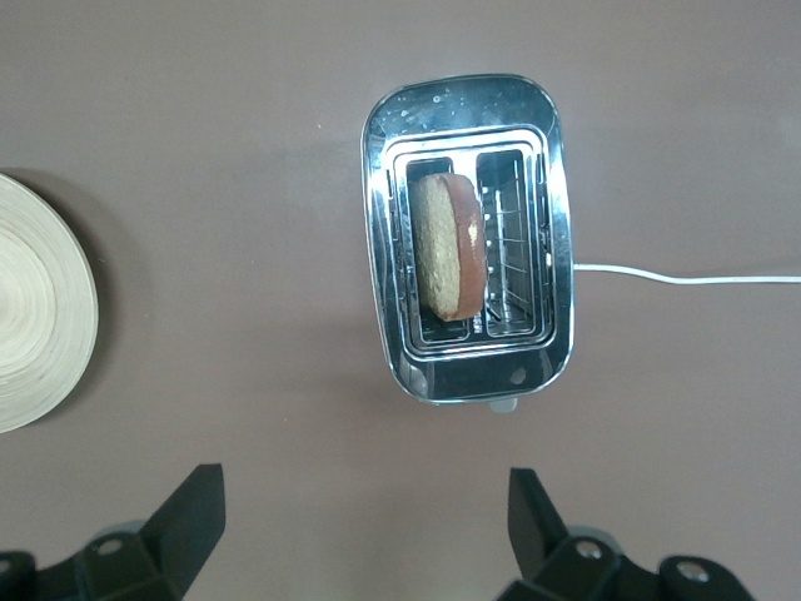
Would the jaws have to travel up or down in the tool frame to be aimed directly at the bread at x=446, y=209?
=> It's up.
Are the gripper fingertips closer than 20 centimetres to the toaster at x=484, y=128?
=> Nope
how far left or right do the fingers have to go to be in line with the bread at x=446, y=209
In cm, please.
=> 4.1 centimetres right.
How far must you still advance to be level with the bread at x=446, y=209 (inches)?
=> About 7.0 inches, forward only.
